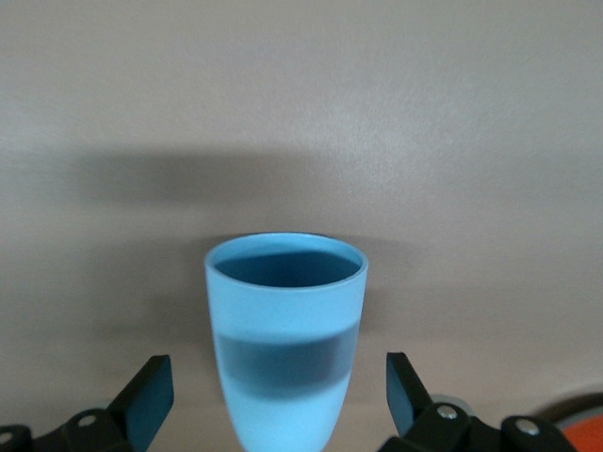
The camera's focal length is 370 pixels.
Query: I want to know how far the spot at pixel (569, 245) is from the camera. In mm, please. Roughly is fine. Tell me briefly.
Result: Maybe 217 mm.
Query: Estimate the camera's range to the cup near (285, 311). In mm, please. Roughly is fine. Tell me briefly.
Result: 151 mm.
Query: What is the true 3D distance from the cup near (285, 311) to the spot at pixel (571, 302)? In mm, please. Roughly is fine. Tell me briefly.
Result: Around 189 mm, point to point.
Query: Quick check: how far is the spot at pixel (35, 313) from the spot at pixel (569, 245)? In mm, please. Roughly is fine. Tell me briefly.
Result: Just about 319 mm.
Query: whether the spot at pixel (571, 302) is farther from the viewer than the spot at pixel (231, 113)
Result: yes
Query: what is distance between the spot at pixel (25, 82) and the spot at pixel (144, 39)
In mm, please. Roughly is fine. Tell me briefly.
Result: 66 mm or so.
Query: Compute the depth of the spot at pixel (35, 313) in camera coordinates. In mm, please. Roughly is fine. Tell me briefly.
Result: 210 mm or so.
